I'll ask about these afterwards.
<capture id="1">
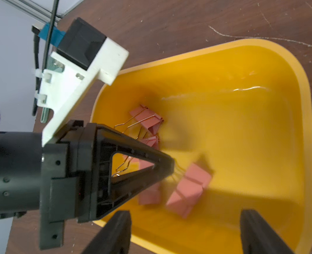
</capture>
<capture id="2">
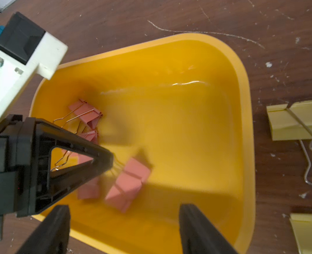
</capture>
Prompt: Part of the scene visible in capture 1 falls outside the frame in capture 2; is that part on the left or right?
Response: Left.

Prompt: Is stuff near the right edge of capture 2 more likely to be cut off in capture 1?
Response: Yes.

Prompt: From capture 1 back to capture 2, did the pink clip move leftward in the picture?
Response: Yes.

